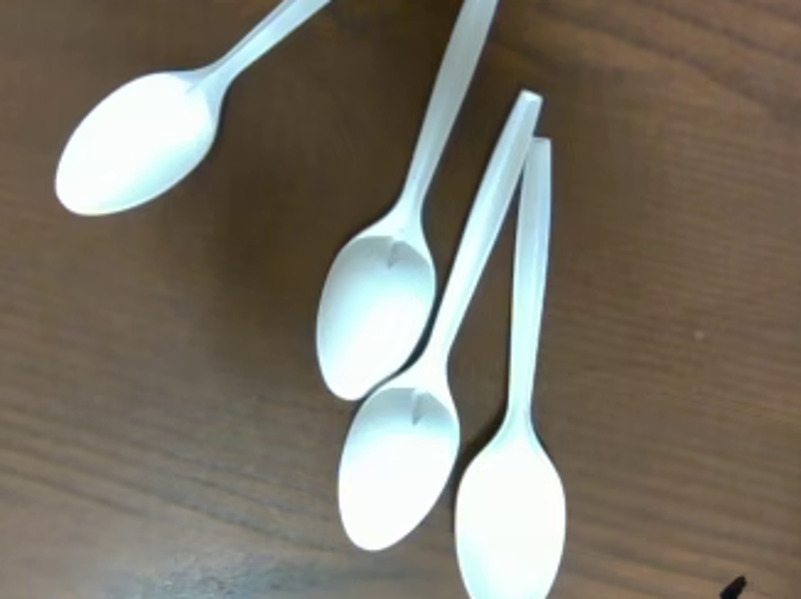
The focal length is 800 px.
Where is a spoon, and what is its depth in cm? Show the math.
Location: (399, 452)
Edge pixels: (368, 548), (519, 96)
Size in the image = √((519 − 368)² + (548 − 96)²) = 477 px
True size ≈ 16.8 cm
Depth = focal length × true size ÷ size in the image = 800 × 16.8 ÷ 477 = 28.2 cm
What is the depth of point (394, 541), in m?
0.274
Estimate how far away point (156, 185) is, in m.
0.266
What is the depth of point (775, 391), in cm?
28.6
